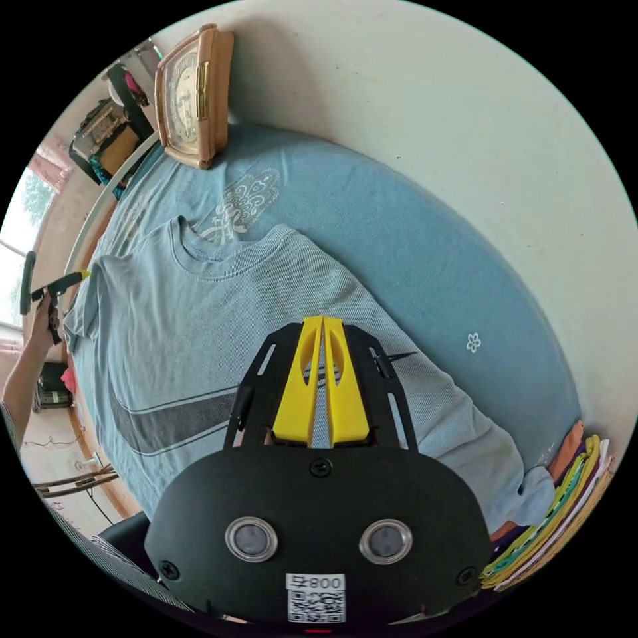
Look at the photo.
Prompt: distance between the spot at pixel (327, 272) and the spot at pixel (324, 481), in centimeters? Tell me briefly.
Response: Approximately 20.7 cm.

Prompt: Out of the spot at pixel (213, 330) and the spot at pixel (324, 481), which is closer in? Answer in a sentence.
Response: The closer one is the spot at pixel (324, 481).

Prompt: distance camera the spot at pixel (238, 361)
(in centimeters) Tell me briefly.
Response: 23.1 cm.

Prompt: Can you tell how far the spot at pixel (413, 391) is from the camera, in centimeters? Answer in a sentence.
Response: I'd say 19.2 cm.

